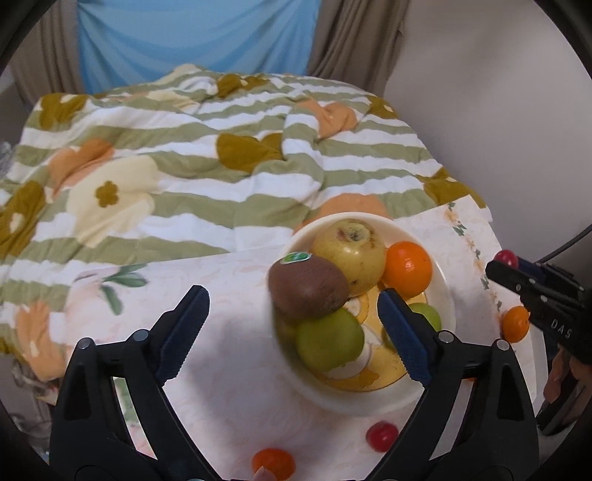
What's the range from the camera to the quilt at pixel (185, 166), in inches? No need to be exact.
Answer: 19 inches
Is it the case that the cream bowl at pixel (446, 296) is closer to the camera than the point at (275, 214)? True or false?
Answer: true
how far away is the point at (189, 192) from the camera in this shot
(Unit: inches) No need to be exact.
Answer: 19 inches
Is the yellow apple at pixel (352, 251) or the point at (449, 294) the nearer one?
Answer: the yellow apple at pixel (352, 251)
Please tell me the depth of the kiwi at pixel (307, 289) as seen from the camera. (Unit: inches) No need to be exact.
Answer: 5 inches
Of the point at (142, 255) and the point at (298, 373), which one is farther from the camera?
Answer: the point at (142, 255)
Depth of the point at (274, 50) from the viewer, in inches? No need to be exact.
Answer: 39 inches
